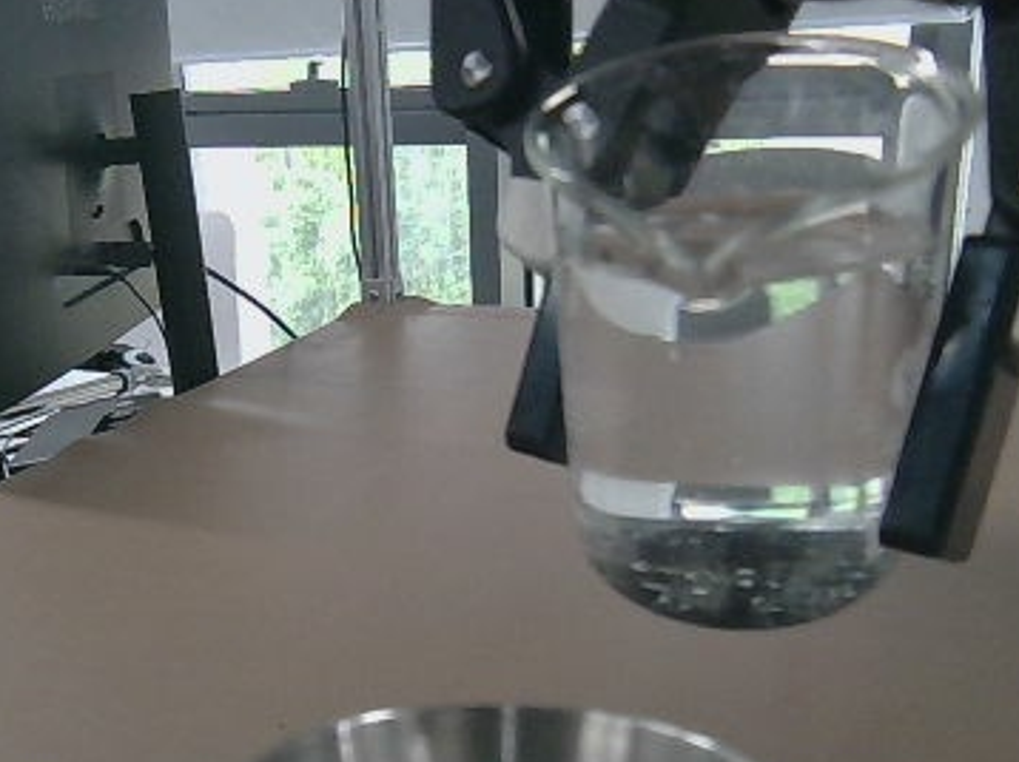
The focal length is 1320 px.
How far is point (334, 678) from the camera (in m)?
0.608
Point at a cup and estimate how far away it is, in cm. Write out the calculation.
Position in the image: (755, 183)
Opposite edges: (670, 615), (767, 34)
Size in the image = √((767 − 670)² + (615 − 34)²) = 589 px
Physical size ≈ 7.3 cm
Distance from the camera = focal length × physical size / size in the image = 1320 × 7.3 / 589 = 16.4 cm
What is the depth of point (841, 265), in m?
0.150
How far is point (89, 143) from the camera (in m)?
1.073
